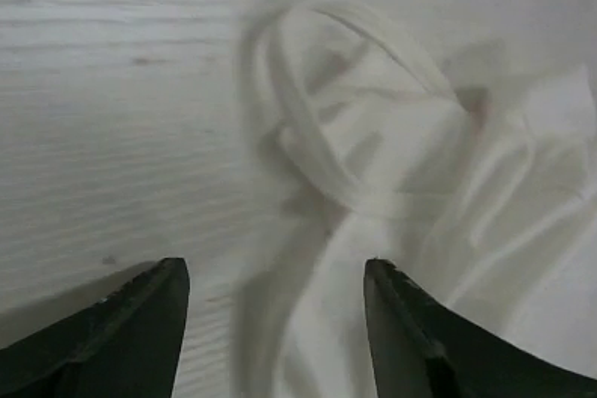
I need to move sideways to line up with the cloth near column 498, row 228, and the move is 3.1 inches right.
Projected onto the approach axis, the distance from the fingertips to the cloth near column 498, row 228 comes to 1.8 inches.
